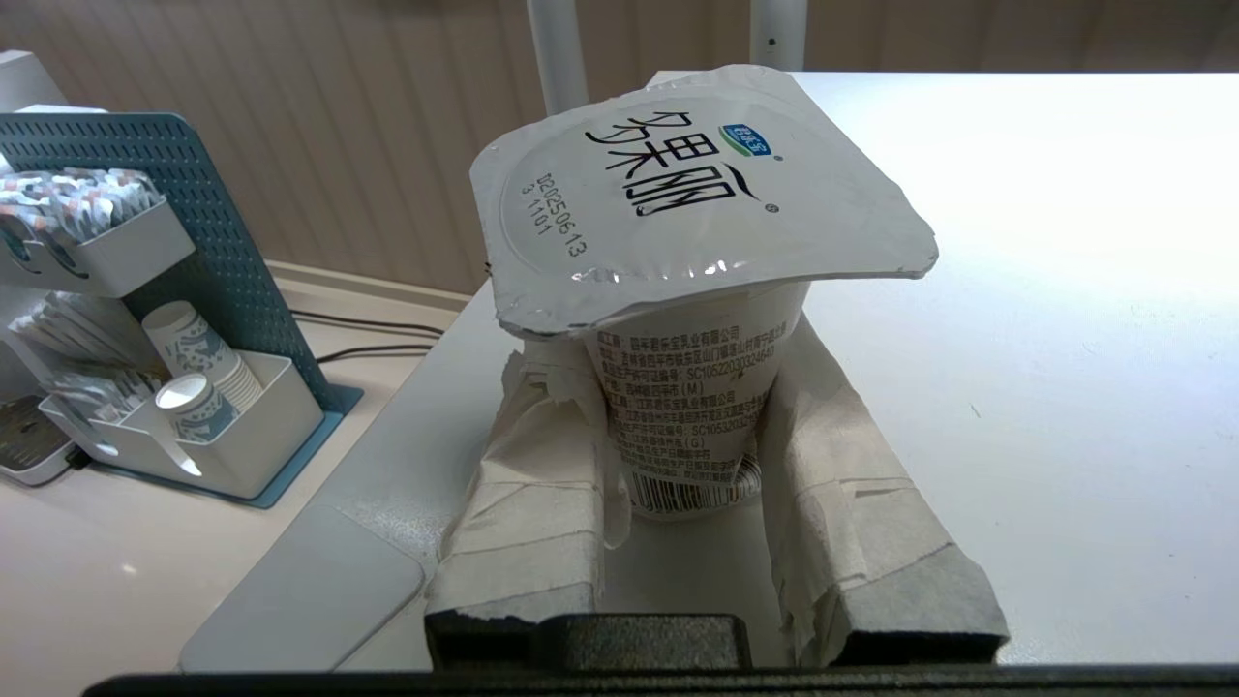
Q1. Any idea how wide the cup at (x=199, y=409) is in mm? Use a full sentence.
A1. Measured across, the cup at (x=199, y=409) comes to 79 mm.

